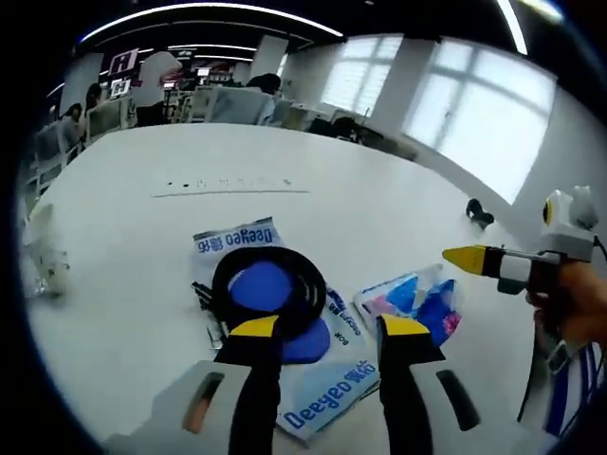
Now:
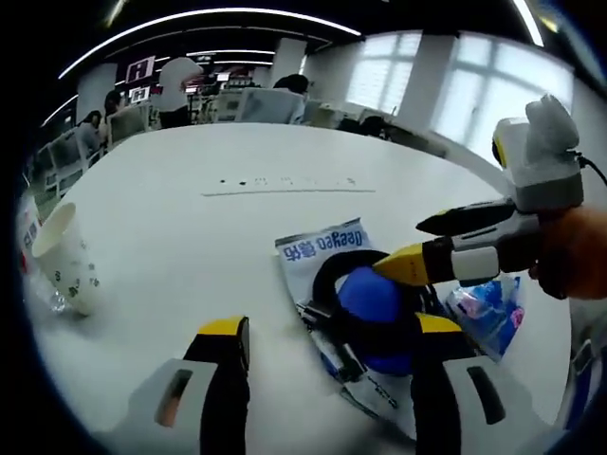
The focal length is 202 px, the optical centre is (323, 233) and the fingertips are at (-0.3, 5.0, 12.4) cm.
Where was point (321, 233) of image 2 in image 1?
[232, 230]
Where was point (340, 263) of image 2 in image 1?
[241, 257]
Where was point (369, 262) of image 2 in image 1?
[270, 257]
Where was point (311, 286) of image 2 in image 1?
[212, 275]
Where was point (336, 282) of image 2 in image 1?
[237, 273]
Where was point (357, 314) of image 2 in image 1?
[239, 301]
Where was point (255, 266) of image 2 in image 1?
[178, 257]
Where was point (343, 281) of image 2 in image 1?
[242, 272]
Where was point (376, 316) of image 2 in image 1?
[258, 304]
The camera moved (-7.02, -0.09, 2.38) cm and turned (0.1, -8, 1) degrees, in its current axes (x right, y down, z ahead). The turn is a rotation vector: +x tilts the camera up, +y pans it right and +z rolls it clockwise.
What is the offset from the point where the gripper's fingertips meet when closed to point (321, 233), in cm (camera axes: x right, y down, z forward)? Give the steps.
Same point in image 1: (232, 230)
Lens distortion: too large to triangulate
Depth ~ 19.5 cm
Right of the camera = (x - centre x) * depth / focal length = (321 - 323) * 19.5 / 202 = -0.2 cm
Down from the camera = (y - centre y) * depth / focal length = (233 - 233) * 19.5 / 202 = 0.0 cm
From the fingertips = (right, down, depth) - fingertips = (-0.2, 0.0, 19.5) - (-0.3, 5.0, 12.4) = (0.1, -5.0, 7.1) cm
Between the fingers? no
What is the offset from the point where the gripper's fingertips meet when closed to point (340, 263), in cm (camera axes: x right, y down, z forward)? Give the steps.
Same point in image 1: (241, 257)
Lens distortion: too large to triangulate
Depth ~ 17.8 cm
Right of the camera = (x - centre x) * depth / focal length = (340 - 323) * 17.8 / 202 = 1.5 cm
Down from the camera = (y - centre y) * depth / focal length = (263 - 233) * 17.8 / 202 = 2.6 cm
From the fingertips = (right, down, depth) - fingertips = (1.5, 2.6, 17.8) - (-0.3, 5.0, 12.4) = (1.8, -2.4, 5.4) cm
Between the fingers? no
